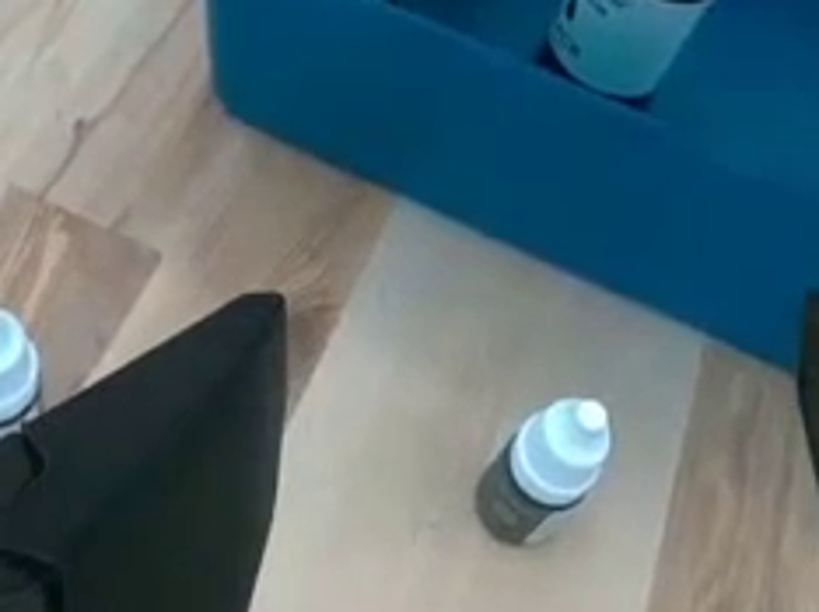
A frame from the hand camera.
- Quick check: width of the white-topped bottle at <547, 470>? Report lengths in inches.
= 0.7
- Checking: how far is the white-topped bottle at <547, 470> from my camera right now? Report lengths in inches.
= 9.0
